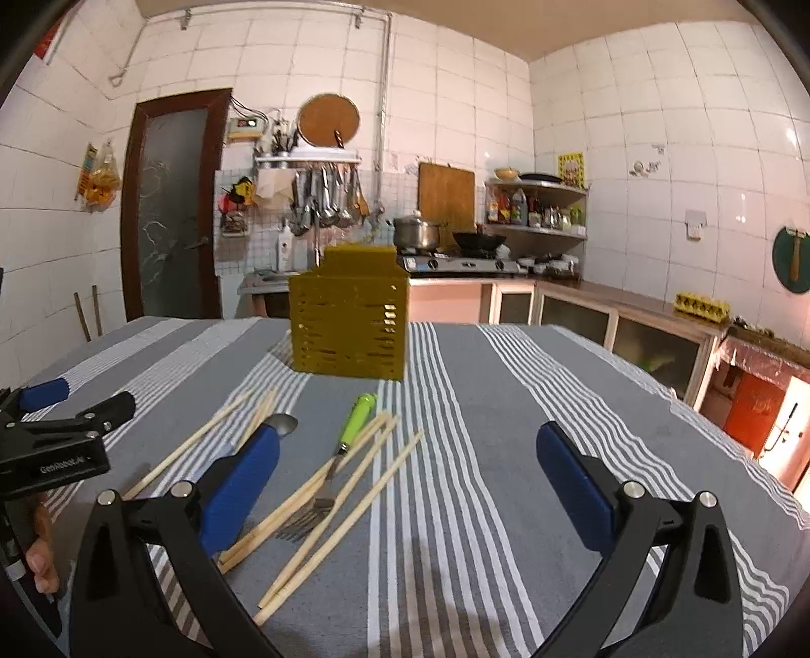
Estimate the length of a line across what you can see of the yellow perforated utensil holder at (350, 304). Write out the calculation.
Actual span ≈ 15.1 cm
Edges: (290, 307), (407, 313)
Span in the image = √((407 - 290)² + (313 - 307)²) = 117 px
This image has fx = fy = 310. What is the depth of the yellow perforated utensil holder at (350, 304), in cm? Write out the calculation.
Depth = focal length × actual span / span in the image = 310 × 15.1 / 117 = 40.0 cm
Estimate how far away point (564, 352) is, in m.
0.491
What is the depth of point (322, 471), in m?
0.227
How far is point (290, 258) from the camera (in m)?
1.602
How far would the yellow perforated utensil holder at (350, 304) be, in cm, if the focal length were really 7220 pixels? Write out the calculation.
Depth = focal length × actual span / span in the image = 7220 × 15.1 / 117 = 931.8 cm
